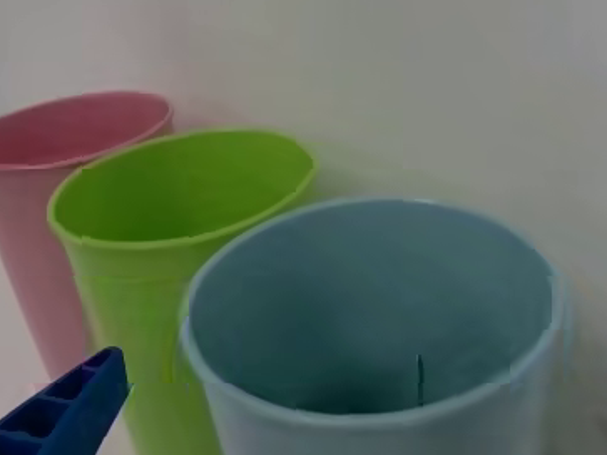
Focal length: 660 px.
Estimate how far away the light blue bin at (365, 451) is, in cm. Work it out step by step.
Actual size ≈ 13.2 cm
Edge pixels: (224, 451), (539, 451)
Size in pixels = 539 - 224 = 315 px
Distance = focal length × actual size / size in pixels = 660 × 13.2 / 315 = 27.7 cm
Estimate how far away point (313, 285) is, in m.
0.368
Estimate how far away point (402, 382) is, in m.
0.399
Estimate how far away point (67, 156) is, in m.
0.577
